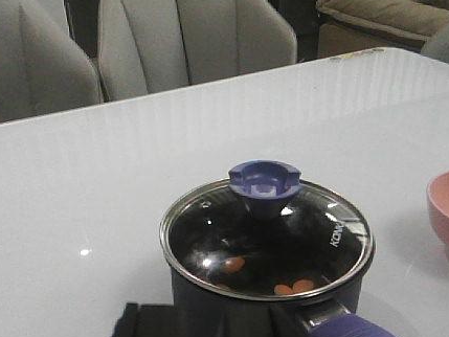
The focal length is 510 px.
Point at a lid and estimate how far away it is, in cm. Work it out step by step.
Position in the image: (309, 247)
Opposite edges: (160, 230), (369, 230)
Size in the image = 369 - 160 = 209 px
Physical size ≈ 17.0 cm
Distance = focal length × physical size / size in the image = 510 × 17.0 / 209 = 41.5 cm
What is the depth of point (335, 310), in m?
0.362
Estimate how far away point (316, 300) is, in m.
0.359
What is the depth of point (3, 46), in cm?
107.6
